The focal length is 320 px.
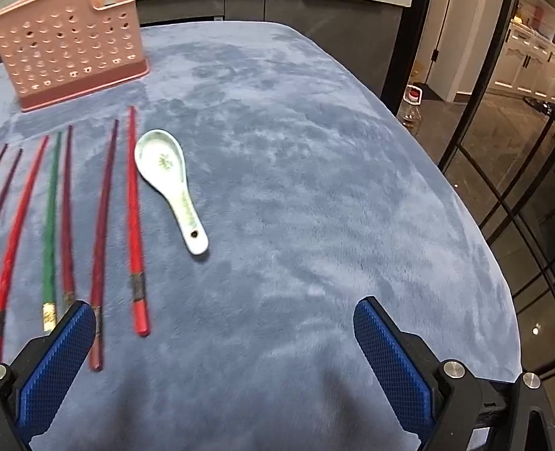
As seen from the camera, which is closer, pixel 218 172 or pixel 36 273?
pixel 36 273

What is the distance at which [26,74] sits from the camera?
0.27 meters

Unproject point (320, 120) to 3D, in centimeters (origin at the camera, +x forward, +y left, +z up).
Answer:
(30.5, -4.5, 10.2)

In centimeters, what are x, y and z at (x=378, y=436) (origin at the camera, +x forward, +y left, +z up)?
(14.1, -5.9, -11.3)

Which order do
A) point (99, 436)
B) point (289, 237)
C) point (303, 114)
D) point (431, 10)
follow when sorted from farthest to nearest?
point (431, 10), point (303, 114), point (289, 237), point (99, 436)

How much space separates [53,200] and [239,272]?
0.17 m

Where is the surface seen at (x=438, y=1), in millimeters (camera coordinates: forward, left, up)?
(1701, -1266, 1584)

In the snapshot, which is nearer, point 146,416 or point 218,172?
point 146,416

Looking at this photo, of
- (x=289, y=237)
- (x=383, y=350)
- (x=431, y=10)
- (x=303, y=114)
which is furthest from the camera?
(x=431, y=10)

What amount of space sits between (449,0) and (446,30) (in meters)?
0.25

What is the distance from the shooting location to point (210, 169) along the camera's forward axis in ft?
0.83

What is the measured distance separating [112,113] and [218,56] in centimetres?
17.5

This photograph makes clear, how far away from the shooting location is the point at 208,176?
0.25 metres

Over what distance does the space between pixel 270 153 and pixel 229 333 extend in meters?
0.16

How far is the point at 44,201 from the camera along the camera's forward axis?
218 millimetres

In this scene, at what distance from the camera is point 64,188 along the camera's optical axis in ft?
0.74

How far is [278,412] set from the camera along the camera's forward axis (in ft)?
0.49

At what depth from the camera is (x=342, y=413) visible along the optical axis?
0.15 metres

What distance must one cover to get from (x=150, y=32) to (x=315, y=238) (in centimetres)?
50.5

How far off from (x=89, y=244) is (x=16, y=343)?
90 millimetres

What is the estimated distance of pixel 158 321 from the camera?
0.17 m

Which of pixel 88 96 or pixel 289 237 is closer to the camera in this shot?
pixel 289 237

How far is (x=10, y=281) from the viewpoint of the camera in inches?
6.66
